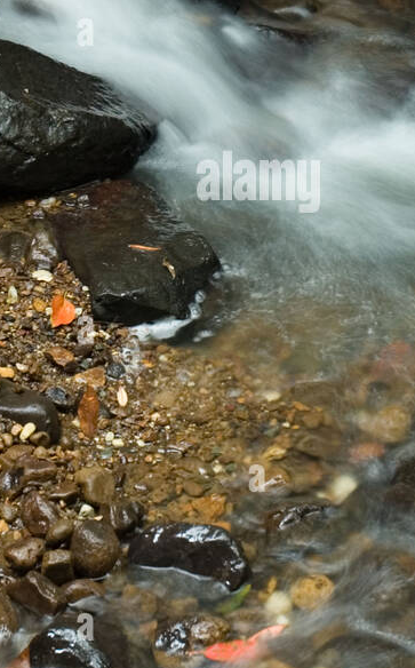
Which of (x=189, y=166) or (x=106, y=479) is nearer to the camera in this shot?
(x=106, y=479)

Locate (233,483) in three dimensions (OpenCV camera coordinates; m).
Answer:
(0.09, 0.50, 4.49)

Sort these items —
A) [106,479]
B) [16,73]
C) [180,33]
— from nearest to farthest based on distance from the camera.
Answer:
[106,479], [16,73], [180,33]

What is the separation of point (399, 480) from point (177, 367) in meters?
0.96

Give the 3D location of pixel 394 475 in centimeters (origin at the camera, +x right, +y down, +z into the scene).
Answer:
(64, 48, 449)

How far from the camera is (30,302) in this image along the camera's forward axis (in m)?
5.06

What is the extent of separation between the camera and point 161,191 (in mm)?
5759

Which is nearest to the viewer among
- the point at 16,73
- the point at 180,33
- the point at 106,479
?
the point at 106,479

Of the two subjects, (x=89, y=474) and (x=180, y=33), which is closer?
(x=89, y=474)

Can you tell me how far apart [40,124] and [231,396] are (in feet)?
4.80

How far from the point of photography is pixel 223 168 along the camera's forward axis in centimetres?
596

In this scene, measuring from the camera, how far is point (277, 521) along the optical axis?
4357 millimetres

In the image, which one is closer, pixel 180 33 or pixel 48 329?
pixel 48 329

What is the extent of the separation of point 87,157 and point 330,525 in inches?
80.6

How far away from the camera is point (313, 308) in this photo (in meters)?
5.22

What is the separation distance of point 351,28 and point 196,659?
3.75 m

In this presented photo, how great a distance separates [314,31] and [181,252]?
1888 mm

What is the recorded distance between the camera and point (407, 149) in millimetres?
6142

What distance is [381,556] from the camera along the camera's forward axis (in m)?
4.21

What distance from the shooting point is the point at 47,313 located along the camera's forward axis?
5.03 metres

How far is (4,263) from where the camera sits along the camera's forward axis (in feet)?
17.1

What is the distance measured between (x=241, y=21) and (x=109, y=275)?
2129 mm

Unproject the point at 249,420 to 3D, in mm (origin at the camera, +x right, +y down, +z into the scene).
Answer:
(152, 305, 4698)
